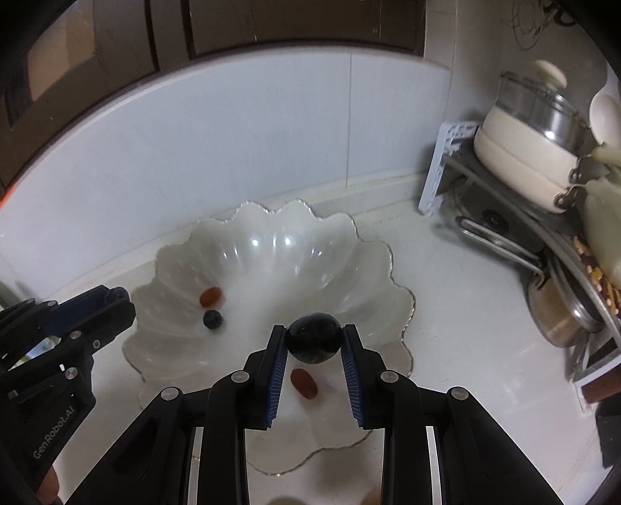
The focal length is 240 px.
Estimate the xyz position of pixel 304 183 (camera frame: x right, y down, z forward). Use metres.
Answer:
(-0.013, -0.115, 0.313)

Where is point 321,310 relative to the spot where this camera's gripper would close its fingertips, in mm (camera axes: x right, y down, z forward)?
(7, 12, 133)

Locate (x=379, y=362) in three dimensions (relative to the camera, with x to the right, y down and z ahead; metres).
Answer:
(0.026, 0.038, 0.088)

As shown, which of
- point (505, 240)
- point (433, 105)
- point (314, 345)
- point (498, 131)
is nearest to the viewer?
point (314, 345)

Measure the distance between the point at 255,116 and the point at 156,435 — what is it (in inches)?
10.79

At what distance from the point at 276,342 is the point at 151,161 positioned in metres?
0.24

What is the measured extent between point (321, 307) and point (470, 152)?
0.969 feet

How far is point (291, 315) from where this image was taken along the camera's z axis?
0.26m

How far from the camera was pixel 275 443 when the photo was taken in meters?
0.15

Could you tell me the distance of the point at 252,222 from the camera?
288mm

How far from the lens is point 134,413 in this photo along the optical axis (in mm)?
185

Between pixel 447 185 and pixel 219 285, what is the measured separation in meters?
0.37

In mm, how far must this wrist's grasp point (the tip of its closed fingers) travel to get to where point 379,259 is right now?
134

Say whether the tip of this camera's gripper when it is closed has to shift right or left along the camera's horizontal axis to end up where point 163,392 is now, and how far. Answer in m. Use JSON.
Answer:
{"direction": "left", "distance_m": 0.054}

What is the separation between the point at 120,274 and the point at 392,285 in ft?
1.19

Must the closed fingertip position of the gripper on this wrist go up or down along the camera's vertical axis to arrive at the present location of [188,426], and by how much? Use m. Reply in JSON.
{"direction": "down", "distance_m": 0.018}

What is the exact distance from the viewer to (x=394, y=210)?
1.252 ft

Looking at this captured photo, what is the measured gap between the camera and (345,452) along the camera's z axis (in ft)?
0.57

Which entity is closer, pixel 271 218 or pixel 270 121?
pixel 270 121

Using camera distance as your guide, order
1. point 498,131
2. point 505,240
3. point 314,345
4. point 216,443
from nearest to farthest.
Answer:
point 216,443, point 314,345, point 498,131, point 505,240

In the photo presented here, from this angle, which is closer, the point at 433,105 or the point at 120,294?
the point at 120,294

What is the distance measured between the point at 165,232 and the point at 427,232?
384 millimetres

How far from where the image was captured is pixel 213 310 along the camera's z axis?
0.824ft

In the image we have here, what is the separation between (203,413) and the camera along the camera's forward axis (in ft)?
0.21

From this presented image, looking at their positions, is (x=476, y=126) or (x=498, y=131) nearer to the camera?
(x=498, y=131)

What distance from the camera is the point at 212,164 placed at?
0.24m

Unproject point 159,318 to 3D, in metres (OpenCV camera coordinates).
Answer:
(-0.173, 0.058, 0.224)
